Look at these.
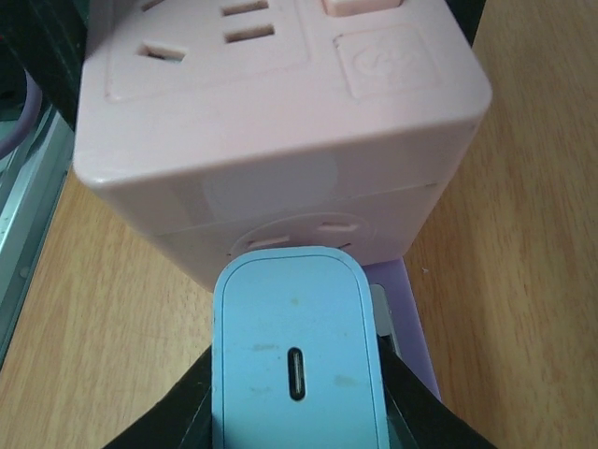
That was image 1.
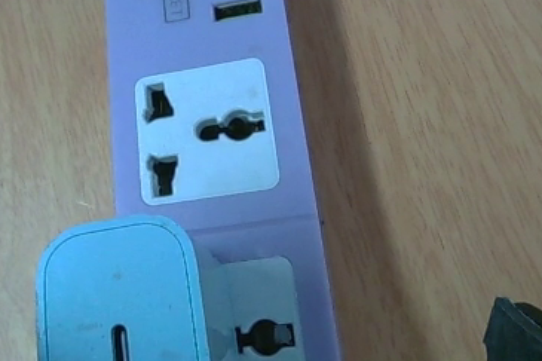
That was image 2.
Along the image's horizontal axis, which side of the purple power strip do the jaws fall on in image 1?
Left.
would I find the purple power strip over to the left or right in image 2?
Left.
